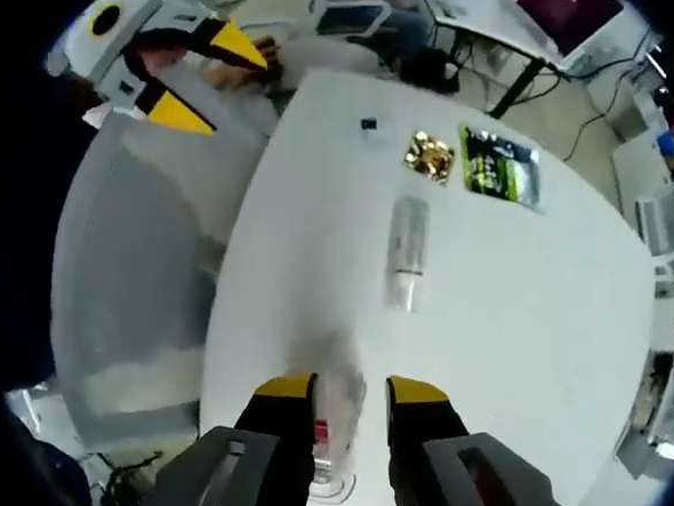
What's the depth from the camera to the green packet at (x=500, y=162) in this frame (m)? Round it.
about 0.29 meters
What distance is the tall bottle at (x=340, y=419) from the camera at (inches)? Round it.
about 10 inches
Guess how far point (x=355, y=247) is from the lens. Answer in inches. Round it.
about 11 inches
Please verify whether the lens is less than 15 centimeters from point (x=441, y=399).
yes
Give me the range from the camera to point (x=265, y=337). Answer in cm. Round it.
about 26 centimeters
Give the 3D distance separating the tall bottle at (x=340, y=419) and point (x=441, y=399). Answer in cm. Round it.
about 22 centimeters
